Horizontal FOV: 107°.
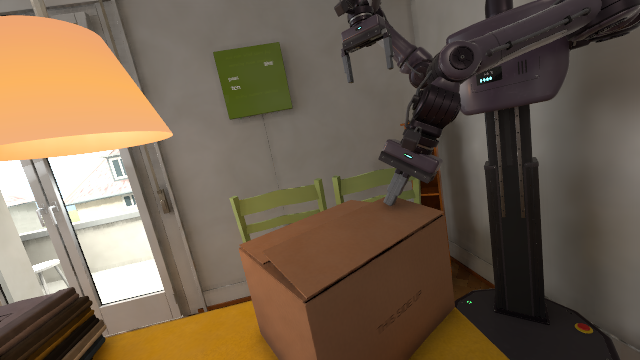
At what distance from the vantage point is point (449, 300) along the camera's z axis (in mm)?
517

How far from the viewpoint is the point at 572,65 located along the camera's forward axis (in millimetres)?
916

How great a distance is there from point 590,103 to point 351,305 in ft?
3.886

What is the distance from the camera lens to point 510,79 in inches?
27.78

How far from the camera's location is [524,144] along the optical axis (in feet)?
2.878

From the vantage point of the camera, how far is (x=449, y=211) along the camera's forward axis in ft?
6.147

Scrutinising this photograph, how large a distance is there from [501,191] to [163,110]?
2.033 m

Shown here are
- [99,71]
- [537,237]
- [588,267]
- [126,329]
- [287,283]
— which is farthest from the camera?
[126,329]

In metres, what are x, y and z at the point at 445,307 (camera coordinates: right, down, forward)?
(0.264, 0.269, 0.508)

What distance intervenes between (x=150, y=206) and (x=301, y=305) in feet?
6.192

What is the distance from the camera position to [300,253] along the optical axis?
395mm

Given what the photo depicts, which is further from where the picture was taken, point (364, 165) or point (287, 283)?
point (364, 165)

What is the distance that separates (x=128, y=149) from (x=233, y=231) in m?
0.913

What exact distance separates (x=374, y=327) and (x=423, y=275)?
0.144m

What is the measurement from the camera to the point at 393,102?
1897 mm

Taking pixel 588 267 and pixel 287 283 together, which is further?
pixel 588 267

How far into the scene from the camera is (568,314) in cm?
98.6

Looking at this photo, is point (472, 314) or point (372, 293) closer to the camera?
point (372, 293)

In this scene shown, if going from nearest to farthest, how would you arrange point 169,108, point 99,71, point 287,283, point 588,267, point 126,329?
point 287,283
point 99,71
point 588,267
point 169,108
point 126,329

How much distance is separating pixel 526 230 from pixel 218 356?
43.87 inches

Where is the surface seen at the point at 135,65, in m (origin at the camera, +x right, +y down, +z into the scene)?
(-1.243, -0.772, 1.624)

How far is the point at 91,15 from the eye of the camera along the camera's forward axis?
1555 mm

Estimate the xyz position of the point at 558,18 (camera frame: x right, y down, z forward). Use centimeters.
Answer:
(41.2, -27.9, 41.6)
